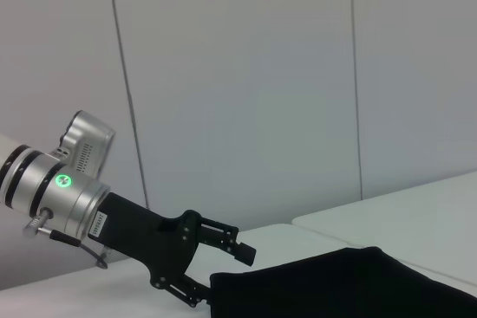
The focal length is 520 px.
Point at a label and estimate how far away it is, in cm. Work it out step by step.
Location: (100, 220)
Endpoints: (93, 236), (102, 213)
Apparent size = √((102 - 93)² + (236 - 213)²) = 25 px
Actual size ≈ 2.3 cm
Depth = focal length × actual size / apparent size = 520 × 2.3 / 25 = 47.8 cm
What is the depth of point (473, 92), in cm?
105.4
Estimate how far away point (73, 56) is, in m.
0.729
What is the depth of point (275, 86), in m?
0.869
